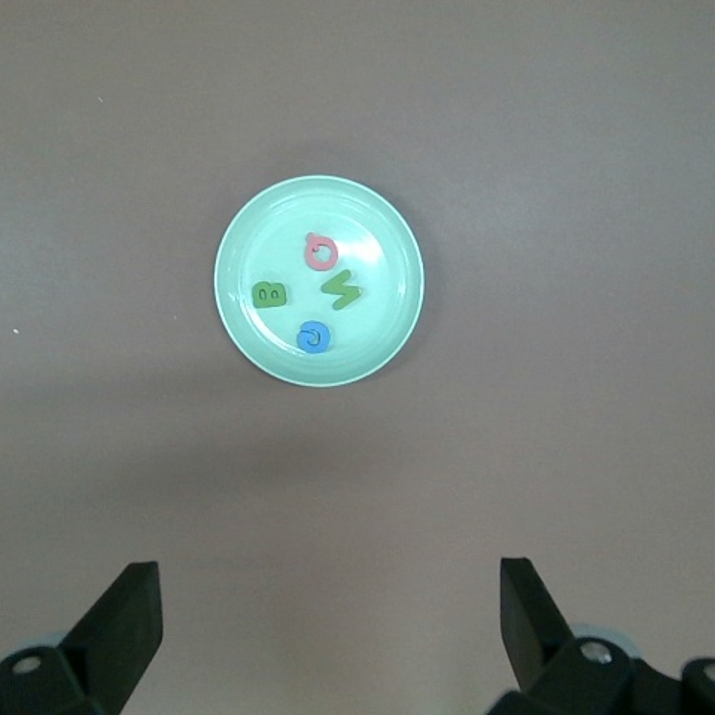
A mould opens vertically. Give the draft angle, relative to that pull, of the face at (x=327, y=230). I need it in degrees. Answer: 88
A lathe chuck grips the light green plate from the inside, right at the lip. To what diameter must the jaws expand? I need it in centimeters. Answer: 18.8
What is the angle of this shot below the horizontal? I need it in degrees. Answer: 82
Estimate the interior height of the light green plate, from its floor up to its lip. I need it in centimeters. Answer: 1.6
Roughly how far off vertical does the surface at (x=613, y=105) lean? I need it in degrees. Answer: 90
